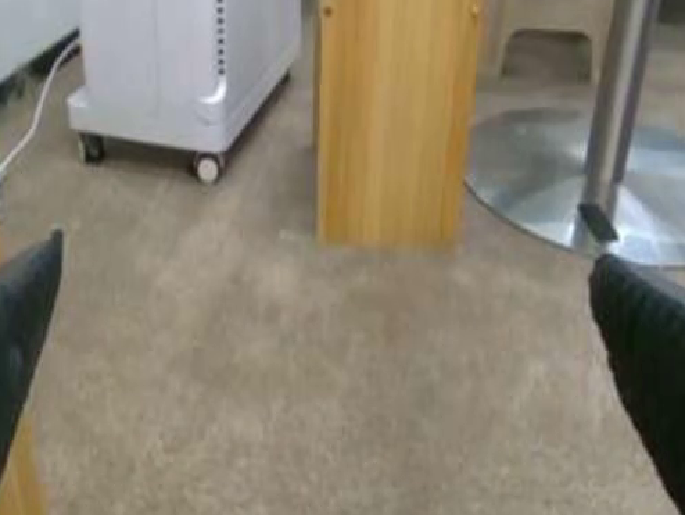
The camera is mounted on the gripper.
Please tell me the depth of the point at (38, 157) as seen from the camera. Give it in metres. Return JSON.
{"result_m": 1.38}

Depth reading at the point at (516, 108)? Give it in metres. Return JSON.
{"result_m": 1.64}

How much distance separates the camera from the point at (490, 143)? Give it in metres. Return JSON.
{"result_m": 1.44}

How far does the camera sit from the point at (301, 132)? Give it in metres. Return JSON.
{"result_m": 1.52}

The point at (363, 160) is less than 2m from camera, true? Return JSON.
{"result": true}

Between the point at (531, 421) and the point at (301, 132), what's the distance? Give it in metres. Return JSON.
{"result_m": 0.80}

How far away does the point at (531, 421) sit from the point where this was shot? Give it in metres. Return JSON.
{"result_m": 0.89}

